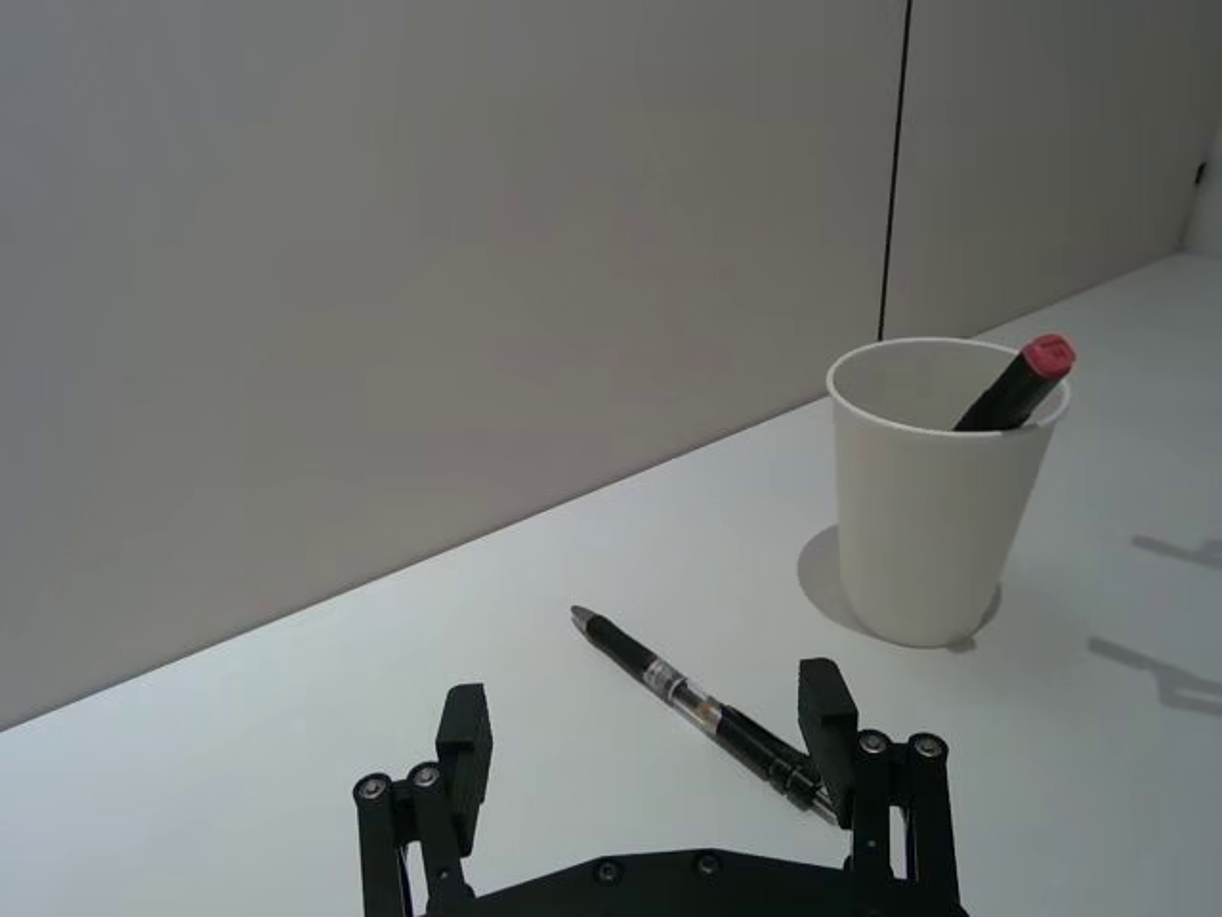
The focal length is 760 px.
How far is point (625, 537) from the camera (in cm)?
39.9
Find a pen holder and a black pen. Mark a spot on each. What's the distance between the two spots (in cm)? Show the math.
Pen holder: pixel (930, 497), depth ≈ 27.1 cm
Black pen: pixel (778, 763), depth ≈ 26.1 cm
Gap across the image ≈ 10.8 cm
Depth gap = 27.1 - 26.1 = 1.0 cm
Straight-line distance = sqrt(gap across the image^2 + depth gap^2) = sqrt(10.8^2 + 1.0^2) = 10.8 cm
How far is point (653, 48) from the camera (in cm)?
35.7
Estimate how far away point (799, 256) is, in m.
0.460
